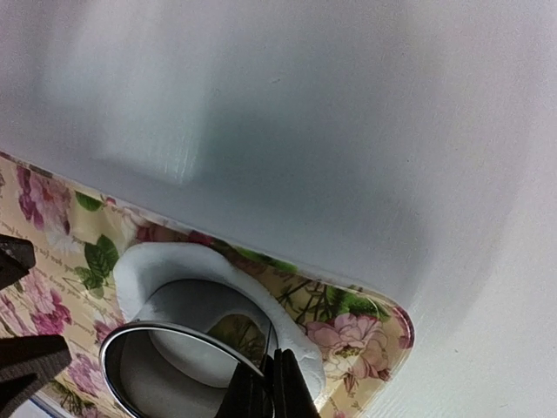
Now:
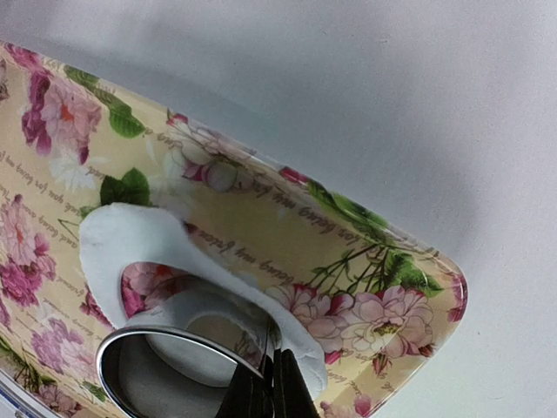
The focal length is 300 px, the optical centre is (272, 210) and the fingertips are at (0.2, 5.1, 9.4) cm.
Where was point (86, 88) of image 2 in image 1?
[49, 178]
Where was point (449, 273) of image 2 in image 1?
[385, 304]
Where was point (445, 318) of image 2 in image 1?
[397, 344]
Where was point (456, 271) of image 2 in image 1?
[390, 303]
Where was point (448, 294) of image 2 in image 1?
[395, 322]
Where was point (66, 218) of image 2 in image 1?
[67, 276]
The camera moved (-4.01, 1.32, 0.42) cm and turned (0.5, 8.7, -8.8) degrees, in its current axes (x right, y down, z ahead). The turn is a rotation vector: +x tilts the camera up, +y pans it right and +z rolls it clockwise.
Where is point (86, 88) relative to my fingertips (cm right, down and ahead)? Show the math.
Same point in image 1: (49, 178)
Lens distortion: too large to triangulate
Estimated depth ≈ 7.9 cm
Right of the camera ≈ -6.0 cm
Down from the camera ≈ -4.0 cm
Offset = (right, down, depth) - fingertips = (-6.0, -4.0, 7.9) - (0.2, 5.1, 9.4) = (-6.2, -9.1, -1.5) cm
Between the fingers? no
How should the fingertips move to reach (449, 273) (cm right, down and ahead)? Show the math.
Same point in image 1: (385, 304)
Lens distortion: too large to triangulate
Estimated depth ≈ 8.2 cm
Right of the camera ≈ 5.6 cm
Down from the camera ≈ 2.0 cm
Offset = (right, down, depth) - fingertips = (5.6, 2.0, 8.2) - (0.2, 5.1, 9.4) = (5.4, -3.1, -1.2) cm
Between the fingers? no
